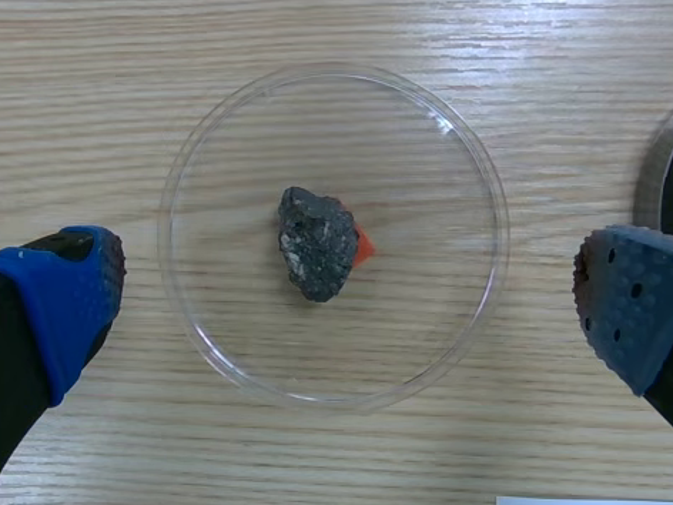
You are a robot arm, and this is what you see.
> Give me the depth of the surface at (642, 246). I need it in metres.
0.092 m
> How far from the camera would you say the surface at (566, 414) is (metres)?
0.155 m
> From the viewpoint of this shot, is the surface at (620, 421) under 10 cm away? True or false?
false
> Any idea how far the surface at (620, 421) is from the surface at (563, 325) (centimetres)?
3.0 cm
